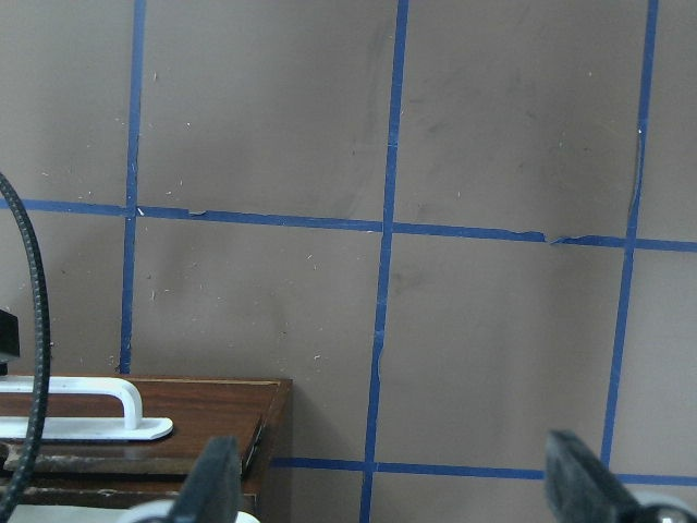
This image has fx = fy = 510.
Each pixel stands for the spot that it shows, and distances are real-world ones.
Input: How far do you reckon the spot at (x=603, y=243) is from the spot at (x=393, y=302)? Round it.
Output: approx 21 cm
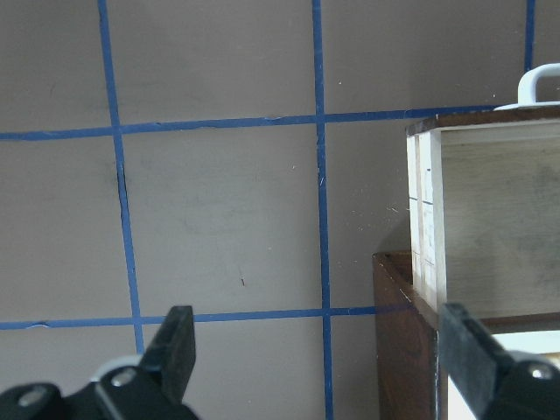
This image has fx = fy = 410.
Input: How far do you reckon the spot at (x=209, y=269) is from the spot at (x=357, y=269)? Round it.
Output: approx 18 cm
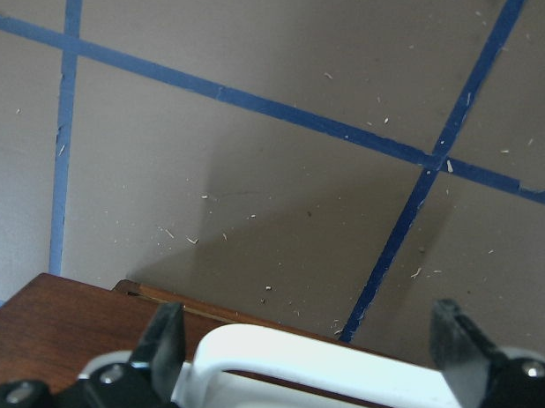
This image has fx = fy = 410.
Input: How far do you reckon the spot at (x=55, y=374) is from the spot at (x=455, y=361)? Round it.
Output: approx 19 cm
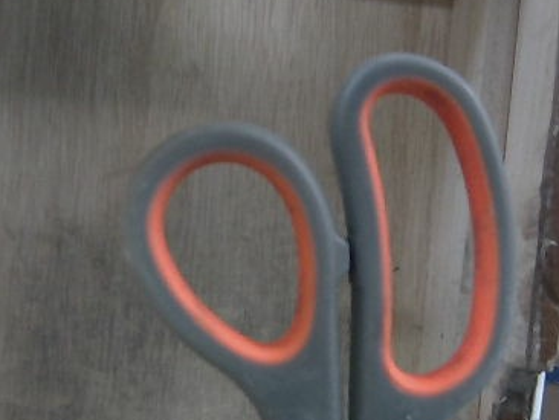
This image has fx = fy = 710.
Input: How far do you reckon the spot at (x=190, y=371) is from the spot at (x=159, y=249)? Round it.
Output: approx 11 cm
